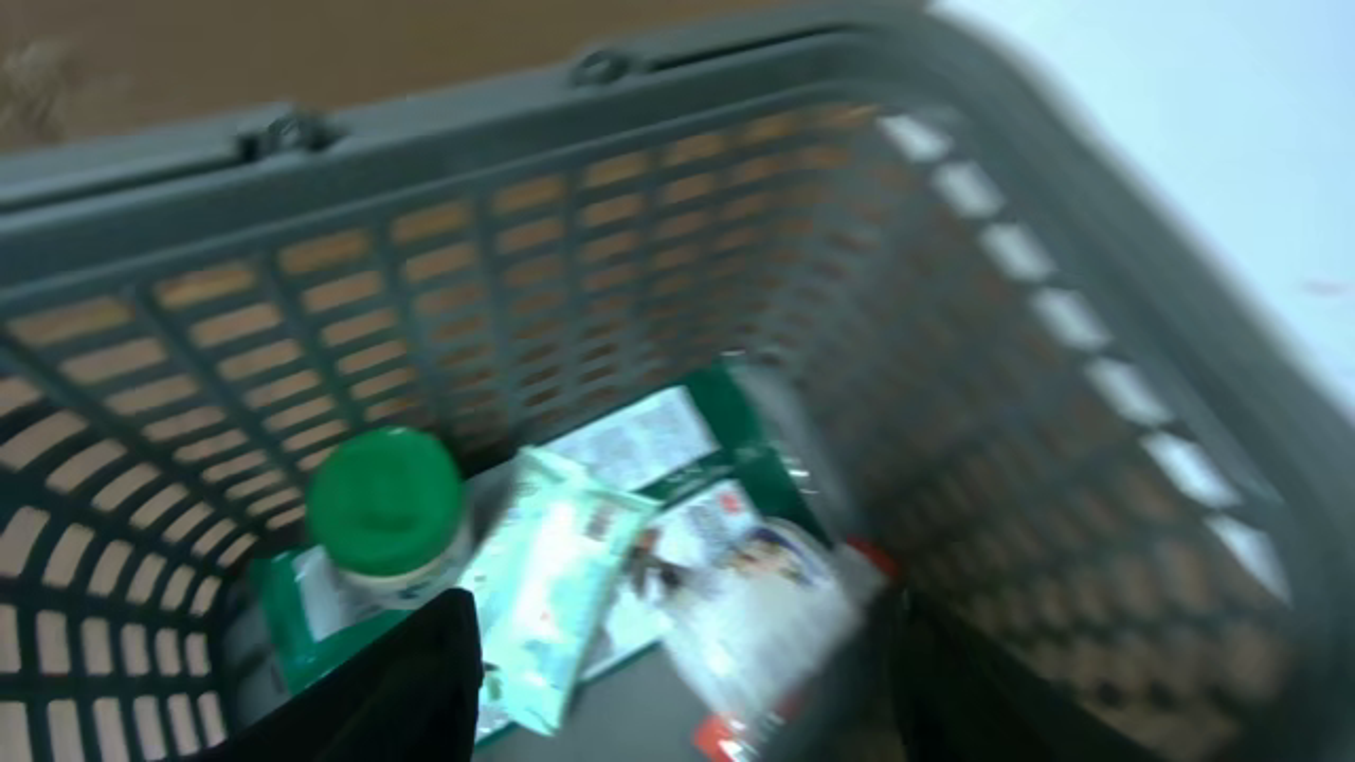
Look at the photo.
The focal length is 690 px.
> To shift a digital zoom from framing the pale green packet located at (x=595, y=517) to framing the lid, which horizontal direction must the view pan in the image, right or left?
left
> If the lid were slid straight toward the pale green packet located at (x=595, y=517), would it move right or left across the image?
right
